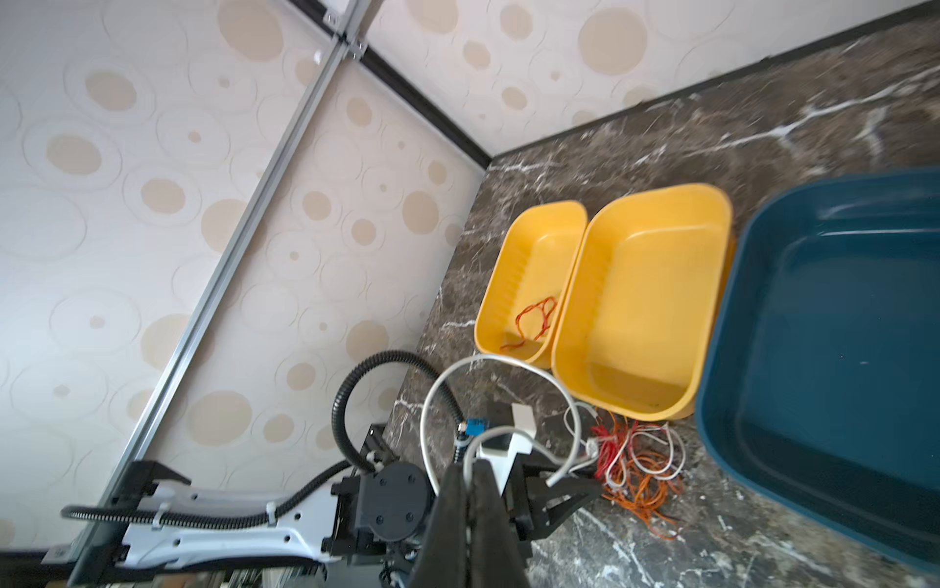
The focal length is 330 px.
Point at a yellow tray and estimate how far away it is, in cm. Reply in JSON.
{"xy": [530, 276], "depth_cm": 58.6}
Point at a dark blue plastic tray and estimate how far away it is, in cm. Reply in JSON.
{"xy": [817, 411], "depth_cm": 26.9}
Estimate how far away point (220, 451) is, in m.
0.658
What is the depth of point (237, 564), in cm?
30.5
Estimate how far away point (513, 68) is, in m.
0.624
